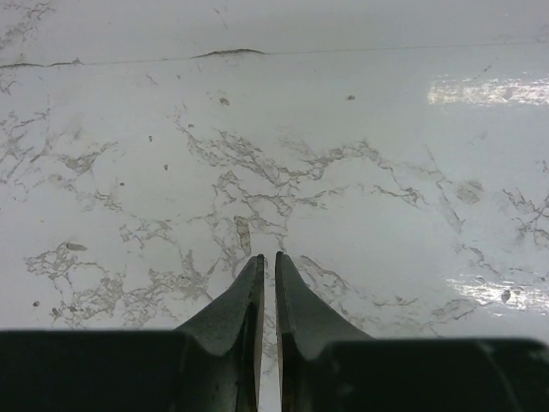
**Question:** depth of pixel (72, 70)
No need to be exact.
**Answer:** 11 inches

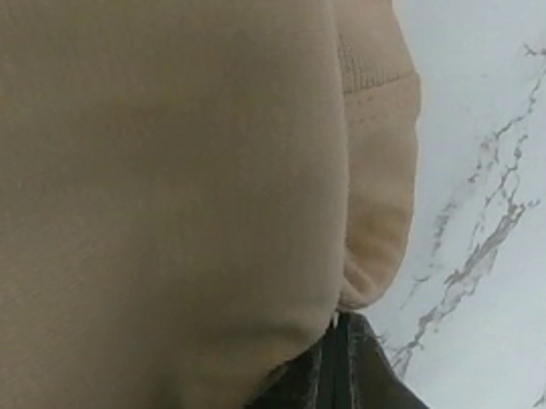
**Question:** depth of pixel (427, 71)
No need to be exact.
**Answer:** 6 inches

